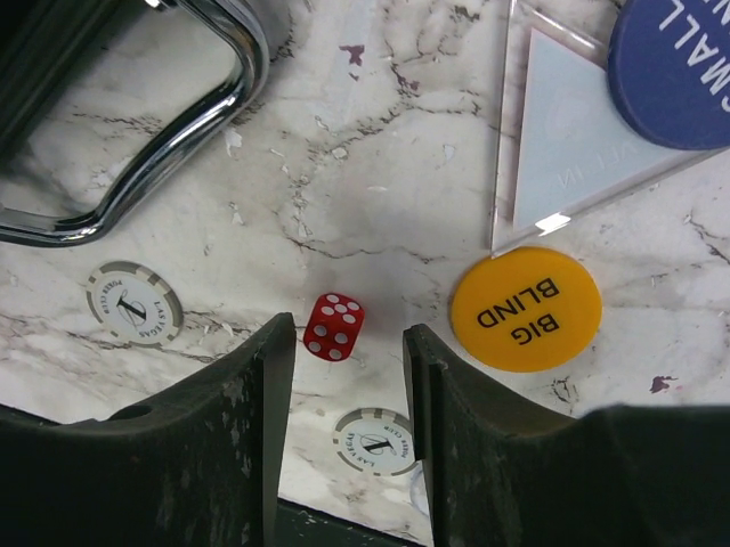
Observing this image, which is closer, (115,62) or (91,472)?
(91,472)

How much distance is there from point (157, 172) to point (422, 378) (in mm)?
105

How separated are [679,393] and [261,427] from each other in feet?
0.49

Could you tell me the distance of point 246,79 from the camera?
12.2cm

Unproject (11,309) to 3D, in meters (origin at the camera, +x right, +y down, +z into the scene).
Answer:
(-0.157, 0.014, 0.194)

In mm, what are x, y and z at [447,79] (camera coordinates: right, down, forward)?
(22, -55, 123)

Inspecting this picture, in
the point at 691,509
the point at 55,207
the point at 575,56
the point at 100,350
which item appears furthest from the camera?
the point at 100,350

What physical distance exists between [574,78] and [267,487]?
13.1 centimetres

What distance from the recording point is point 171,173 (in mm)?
150

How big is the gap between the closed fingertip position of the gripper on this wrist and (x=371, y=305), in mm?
18

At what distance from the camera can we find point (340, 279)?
16.0 cm

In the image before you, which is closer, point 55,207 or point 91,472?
point 91,472

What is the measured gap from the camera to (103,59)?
0.443ft

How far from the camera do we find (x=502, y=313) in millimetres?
152

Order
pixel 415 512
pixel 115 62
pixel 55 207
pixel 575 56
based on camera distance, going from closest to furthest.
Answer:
pixel 575 56, pixel 115 62, pixel 55 207, pixel 415 512

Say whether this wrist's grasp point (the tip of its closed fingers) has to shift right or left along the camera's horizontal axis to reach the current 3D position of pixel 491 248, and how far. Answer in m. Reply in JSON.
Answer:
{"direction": "right", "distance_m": 0.046}

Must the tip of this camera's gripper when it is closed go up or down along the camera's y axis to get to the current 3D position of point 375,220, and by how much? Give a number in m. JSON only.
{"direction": "up", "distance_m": 0.038}

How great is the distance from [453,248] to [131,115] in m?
0.11

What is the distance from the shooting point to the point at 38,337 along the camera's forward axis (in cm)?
20.1

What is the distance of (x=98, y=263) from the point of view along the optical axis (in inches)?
6.86

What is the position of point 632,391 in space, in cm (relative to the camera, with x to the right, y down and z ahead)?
(9.8, 4.2, 16.4)

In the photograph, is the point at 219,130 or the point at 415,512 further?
the point at 415,512

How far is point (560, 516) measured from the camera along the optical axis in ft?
0.14

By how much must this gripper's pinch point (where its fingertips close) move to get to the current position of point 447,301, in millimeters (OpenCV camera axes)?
(34, -11, 8)

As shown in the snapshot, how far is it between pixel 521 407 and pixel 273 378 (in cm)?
6.8

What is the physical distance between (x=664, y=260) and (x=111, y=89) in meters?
0.18

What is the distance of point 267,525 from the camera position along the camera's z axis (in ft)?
0.37
